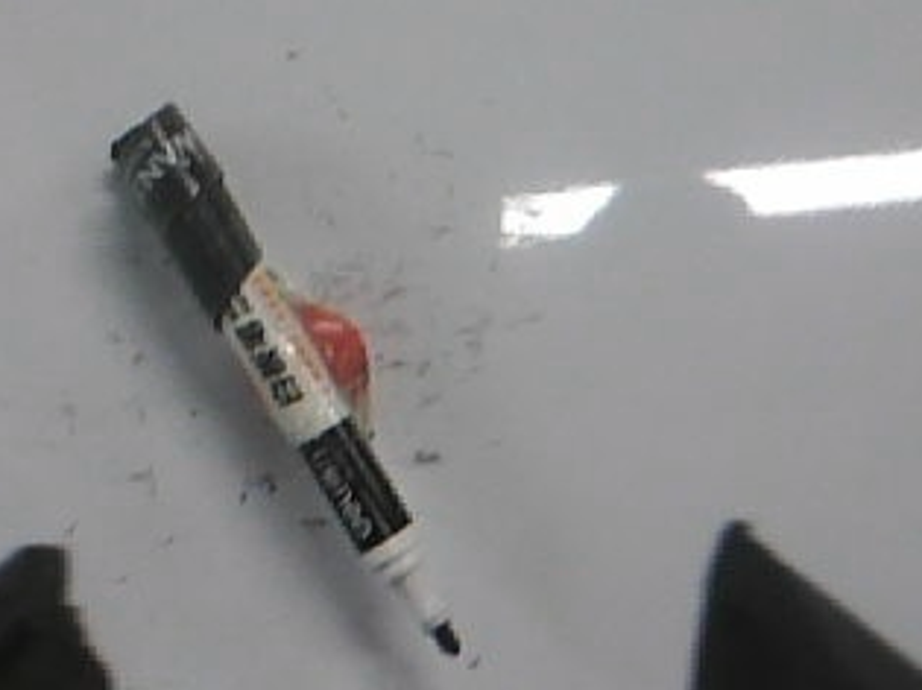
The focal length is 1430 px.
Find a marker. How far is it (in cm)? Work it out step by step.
Pixel: (168, 171)
Edge pixels: (139, 126), (453, 623)
Span in pixels = √((453 − 139)² + (623 − 126)²) = 588 px
Actual span ≈ 13.2 cm
Distance from the camera = focal length × actual span ÷ span in pixels = 1430 × 13.2 ÷ 588 = 32.1 cm
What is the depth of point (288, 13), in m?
0.344
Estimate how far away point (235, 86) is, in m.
0.345
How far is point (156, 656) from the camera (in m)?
0.346
